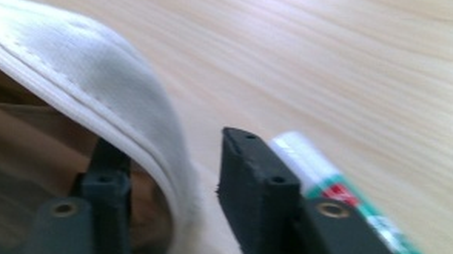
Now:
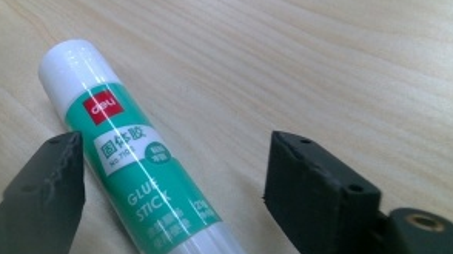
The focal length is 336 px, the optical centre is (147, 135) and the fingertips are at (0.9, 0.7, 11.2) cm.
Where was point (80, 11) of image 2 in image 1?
[255, 93]
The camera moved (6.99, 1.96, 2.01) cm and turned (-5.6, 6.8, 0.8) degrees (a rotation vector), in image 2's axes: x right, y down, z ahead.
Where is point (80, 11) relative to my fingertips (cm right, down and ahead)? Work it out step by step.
Match in image 1: (255, 93)
Lens distortion: small
Without the rotation = (255, 93) rotated by (5.6, -6.8, -0.8) degrees = (213, 60)
Shift in x = 213 - 80 = 133 px
Pixels from centre = 213 - 147 = 66 px
Depth = (focal length * move right - pixels from centre * move ahead) / shift = (336 * 6.99 - 66 * 2.01) / 133 = (2348.64 - 132.66) / 133 = 2215.98 / 133 = 16.7 cm
Right of the camera = (x - centre x) * depth / focal length = (80 - 147) * 16.7 / 336 = -3.3 cm
Down from the camera = (y - centre y) * depth / focal length = (11 - 135) * 16.7 / 336 = -6.2 cm
Offset = (right, down, depth) - fingertips = (-3.3, -6.2, 16.7) - (0.9, 0.7, 11.2) = (-4.2, -6.9, 5.5) cm
Between the fingers? no
